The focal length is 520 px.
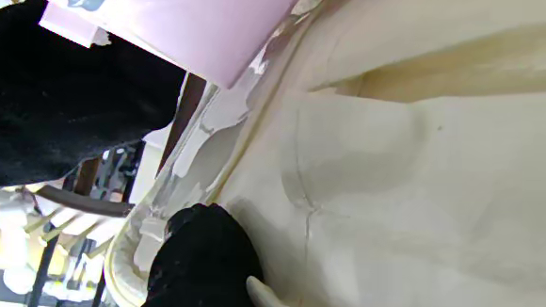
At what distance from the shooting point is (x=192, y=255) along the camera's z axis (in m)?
0.087

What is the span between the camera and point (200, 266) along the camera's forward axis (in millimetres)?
85

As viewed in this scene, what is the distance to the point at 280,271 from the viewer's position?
9.4cm

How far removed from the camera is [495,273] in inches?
2.66

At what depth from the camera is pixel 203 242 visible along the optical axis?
0.296 feet

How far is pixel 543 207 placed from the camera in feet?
0.215

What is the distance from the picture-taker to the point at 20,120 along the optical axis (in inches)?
6.44
